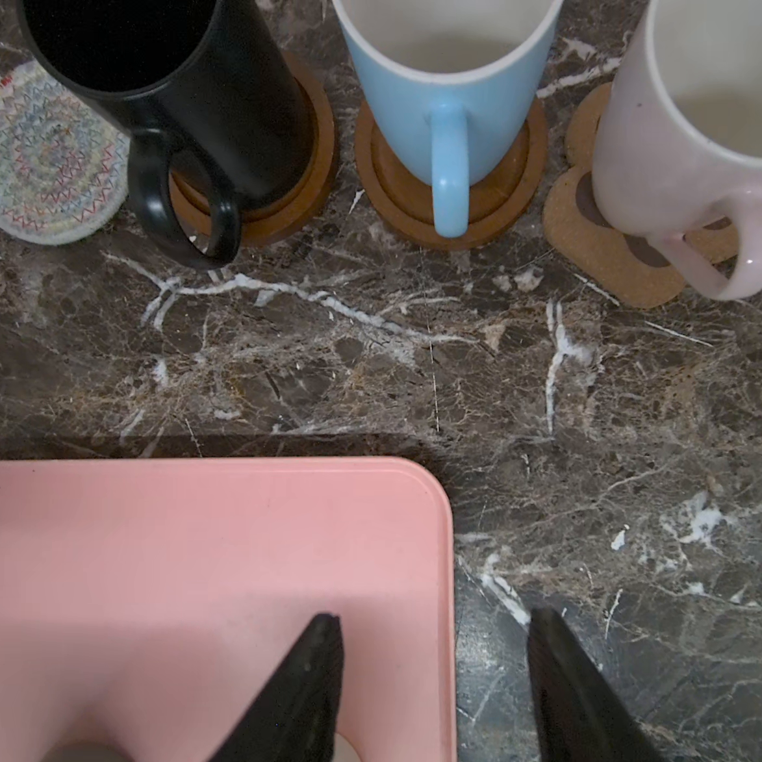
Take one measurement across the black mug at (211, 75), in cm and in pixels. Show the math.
Physical span ~ 7.1 cm
Endpoints: (123, 131), (271, 38)
Apparent span = sqrt((271 - 123)**2 + (131 - 38)**2) = 175 px
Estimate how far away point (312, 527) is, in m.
0.25
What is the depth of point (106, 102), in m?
0.16
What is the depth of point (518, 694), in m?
0.24
